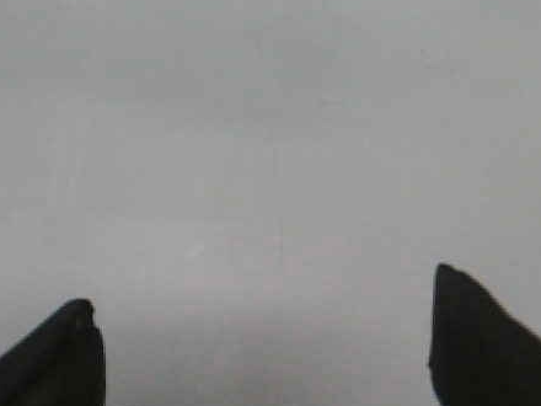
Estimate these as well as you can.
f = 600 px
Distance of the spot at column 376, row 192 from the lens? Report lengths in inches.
13 inches

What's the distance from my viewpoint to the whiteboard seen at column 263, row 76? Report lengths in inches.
12 inches

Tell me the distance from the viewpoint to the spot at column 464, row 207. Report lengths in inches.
13 inches

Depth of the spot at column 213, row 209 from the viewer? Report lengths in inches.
13 inches

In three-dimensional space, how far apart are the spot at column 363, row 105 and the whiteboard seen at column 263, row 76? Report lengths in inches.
2 inches

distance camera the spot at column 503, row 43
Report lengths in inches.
11 inches

